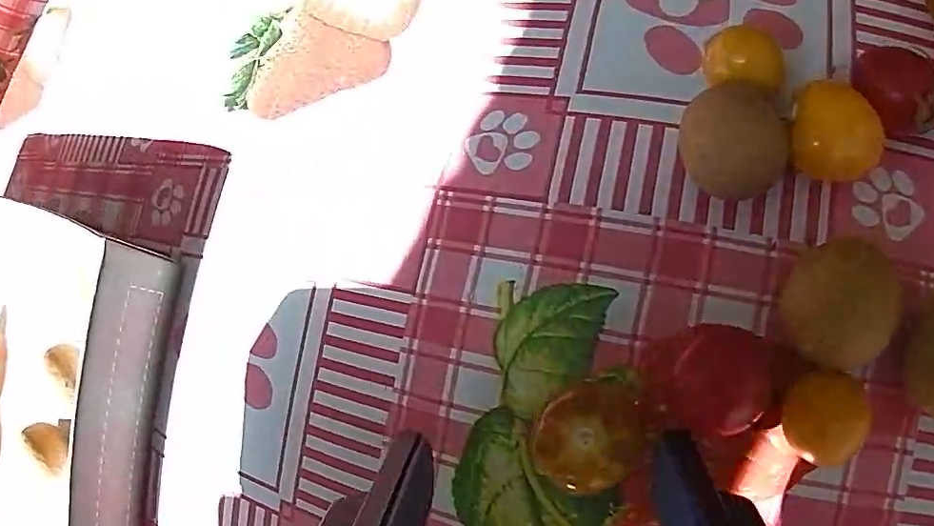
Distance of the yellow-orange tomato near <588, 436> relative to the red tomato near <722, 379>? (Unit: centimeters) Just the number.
2.8
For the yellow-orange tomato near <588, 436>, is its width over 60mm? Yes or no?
No
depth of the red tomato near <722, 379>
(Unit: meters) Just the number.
0.109
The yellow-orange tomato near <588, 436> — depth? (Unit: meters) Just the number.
0.111
